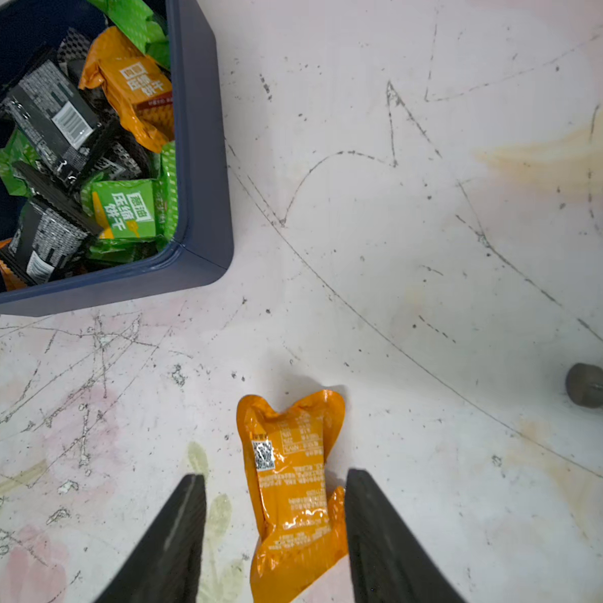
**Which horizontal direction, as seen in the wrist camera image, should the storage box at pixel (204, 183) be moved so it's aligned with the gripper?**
Right.

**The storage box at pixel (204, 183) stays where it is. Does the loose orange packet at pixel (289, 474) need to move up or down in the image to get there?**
Up.

